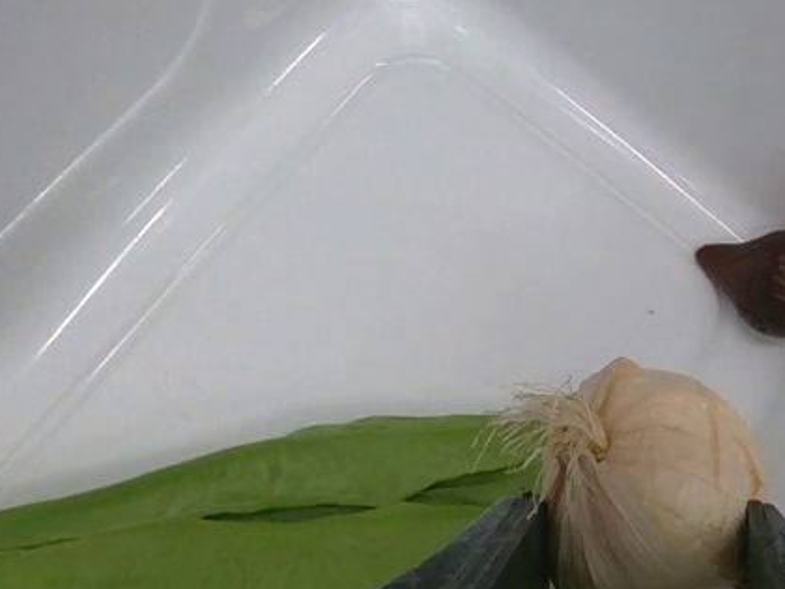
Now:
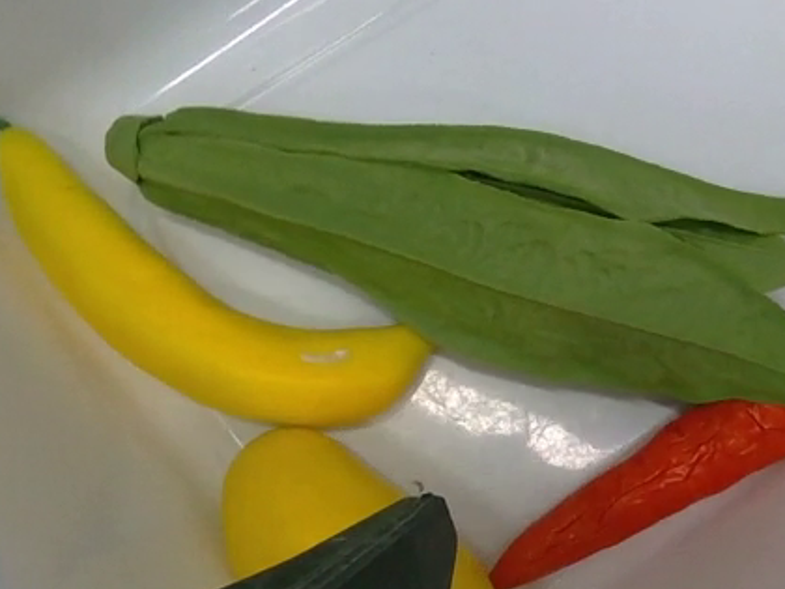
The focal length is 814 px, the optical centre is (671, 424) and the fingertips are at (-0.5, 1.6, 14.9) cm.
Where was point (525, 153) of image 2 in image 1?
[267, 469]
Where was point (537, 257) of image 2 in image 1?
[305, 567]
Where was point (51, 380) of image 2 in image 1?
out of view
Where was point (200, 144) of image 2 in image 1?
out of view
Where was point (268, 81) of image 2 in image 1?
[7, 454]
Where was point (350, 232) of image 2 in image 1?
out of view
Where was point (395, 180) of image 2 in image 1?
[143, 542]
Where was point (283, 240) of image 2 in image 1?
out of view
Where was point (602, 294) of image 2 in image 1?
[380, 575]
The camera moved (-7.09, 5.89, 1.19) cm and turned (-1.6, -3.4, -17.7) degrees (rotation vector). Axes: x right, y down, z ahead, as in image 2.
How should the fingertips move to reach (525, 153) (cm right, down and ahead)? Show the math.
In image 1: (267, 469)
Lens distortion: small
Corrected for the turn = (267, 469) rotated by (1.6, 3.4, 17.7) degrees = (333, 331)
Shift in x = 333 - 525 = -192 px
Pixels from centre = 333 - 671 = -338 px
Depth = (focal length * move right - pixels from centre * move ahead) / shift = (814 * (-7.09) - (-338) * 1.19) / (-192) = (-5771.26 - (-402.22)) / (-192) = -5369.04 / (-192) = 28.0 cm
Right of the camera = (x - centre x) * depth / focal length = (525 - 671) * 28.0 / 814 = -5.0 cm
Down from the camera = (y - centre y) * depth / focal length = (153 - 424) * 28.0 / 814 = -9.3 cm
Offset = (right, down, depth) - fingertips = (-5.0, -9.3, 28.0) - (-0.5, 1.6, 14.9) = (-4.5, -10.9, 13.1) cm
Between the fingers? no
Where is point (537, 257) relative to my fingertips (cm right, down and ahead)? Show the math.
In image 1: (305, 567)
Lens distortion: small
Corrected for the turn = (305, 567) rotated by (1.6, 3.4, 17.7) degrees = (340, 433)
Shift in x = 340 - 537 = -197 px
Pixels from centre = 340 - 671 = -331 px
Depth = (focal length * move right - pixels from centre * move ahead) / shift = (814 * (-7.09) - (-331) * 1.19) / (-197) = (-5771.26 - (-393.89)) / (-197) = -5377.37 / (-197) = 27.3 cm
Right of the camera = (x - centre x) * depth / focal length = (537 - 671) * 27.3 / 814 = -4.5 cm
Down from the camera = (y - centre y) * depth / focal length = (257 - 424) * 27.3 / 814 = -5.6 cm
Offset = (right, down, depth) - fingertips = (-4.5, -5.6, 27.3) - (-0.5, 1.6, 14.9) = (-4.0, -7.2, 12.4) cm
Between the fingers? no
